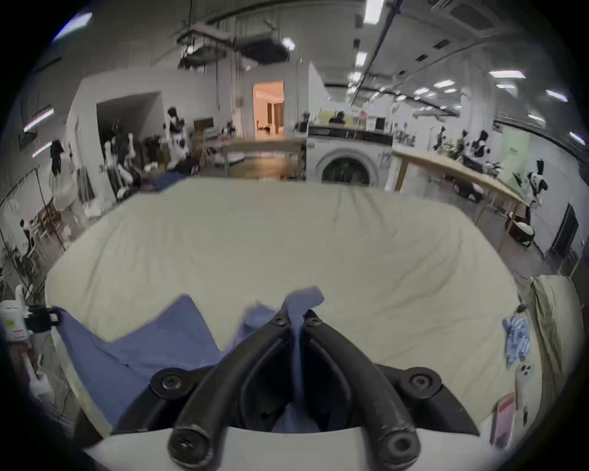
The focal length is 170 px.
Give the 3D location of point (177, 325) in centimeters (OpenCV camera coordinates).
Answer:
(-16.8, 13.0, 19.3)

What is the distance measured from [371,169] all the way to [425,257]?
876 millimetres

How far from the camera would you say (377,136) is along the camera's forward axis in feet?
3.037

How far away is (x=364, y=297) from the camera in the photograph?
304mm

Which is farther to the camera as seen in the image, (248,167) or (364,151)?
(248,167)

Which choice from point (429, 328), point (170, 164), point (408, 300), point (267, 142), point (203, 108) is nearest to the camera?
point (429, 328)

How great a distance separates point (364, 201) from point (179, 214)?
2.382 feet

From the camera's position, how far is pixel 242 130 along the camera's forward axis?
5404 mm

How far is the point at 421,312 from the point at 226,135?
3921 mm

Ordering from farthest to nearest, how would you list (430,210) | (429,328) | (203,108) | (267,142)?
1. (203,108)
2. (267,142)
3. (430,210)
4. (429,328)

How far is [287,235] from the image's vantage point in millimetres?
468

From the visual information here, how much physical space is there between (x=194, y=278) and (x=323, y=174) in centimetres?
109.4

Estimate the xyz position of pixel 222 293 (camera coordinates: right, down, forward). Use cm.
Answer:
(-14.2, 11.5, 31.5)

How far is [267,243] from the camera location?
441 mm

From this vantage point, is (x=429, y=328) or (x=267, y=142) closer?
(x=429, y=328)

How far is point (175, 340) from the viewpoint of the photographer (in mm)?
174

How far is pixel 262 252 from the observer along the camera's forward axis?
16.30 inches

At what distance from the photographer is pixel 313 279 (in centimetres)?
34.6

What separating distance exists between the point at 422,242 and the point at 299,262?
0.376m

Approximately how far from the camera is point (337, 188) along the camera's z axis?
0.758 metres

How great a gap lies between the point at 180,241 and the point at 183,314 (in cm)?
31.0

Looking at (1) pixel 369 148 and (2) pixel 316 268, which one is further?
(1) pixel 369 148

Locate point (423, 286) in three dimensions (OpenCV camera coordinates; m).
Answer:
(0.286, 0.113, 0.309)
